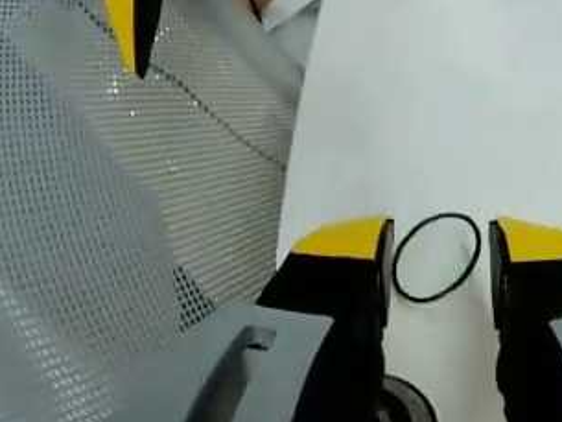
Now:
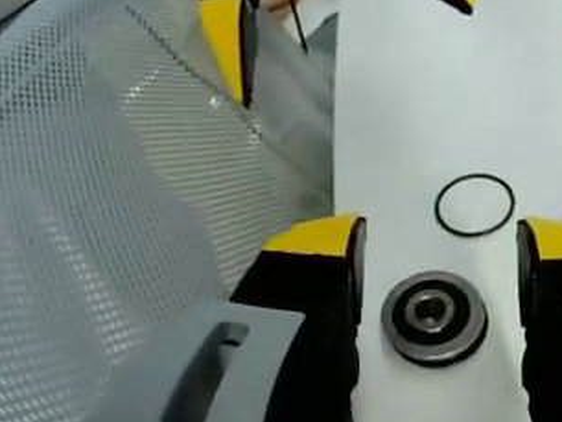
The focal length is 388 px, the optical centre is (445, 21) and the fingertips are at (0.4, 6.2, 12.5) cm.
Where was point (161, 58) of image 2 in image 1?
[104, 46]
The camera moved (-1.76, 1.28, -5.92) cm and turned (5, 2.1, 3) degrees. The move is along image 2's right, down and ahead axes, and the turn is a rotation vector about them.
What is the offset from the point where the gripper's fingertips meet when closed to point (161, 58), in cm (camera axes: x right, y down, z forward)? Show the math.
In image 1: (104, 46)
Lens distortion: too large to triangulate
Depth by eye ≈ 21.2 cm
Right of the camera ≈ -19.3 cm
Down from the camera ≈ 2.5 cm
From the fingertips = (right, down, depth) − fingertips = (-19.3, 2.5, 21.2) − (0.4, 6.2, 12.5) = (-19.7, -3.7, 8.7) cm
Would closing now pinch that exact spot? no
